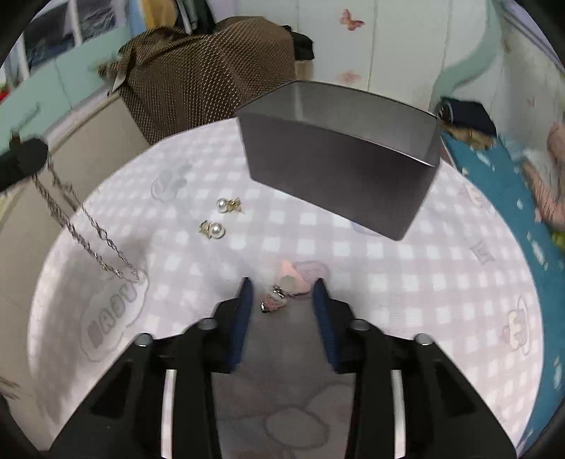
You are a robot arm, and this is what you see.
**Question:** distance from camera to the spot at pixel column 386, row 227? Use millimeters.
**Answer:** 140 mm

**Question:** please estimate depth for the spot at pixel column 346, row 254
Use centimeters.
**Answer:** 14.2 cm

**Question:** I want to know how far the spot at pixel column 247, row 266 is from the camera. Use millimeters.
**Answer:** 142 mm

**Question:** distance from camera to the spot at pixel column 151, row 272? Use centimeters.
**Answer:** 14.3 cm

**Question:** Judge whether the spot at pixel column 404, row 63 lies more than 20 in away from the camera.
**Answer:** yep

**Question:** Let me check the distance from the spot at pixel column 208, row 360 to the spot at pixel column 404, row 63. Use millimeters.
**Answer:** 1326 mm

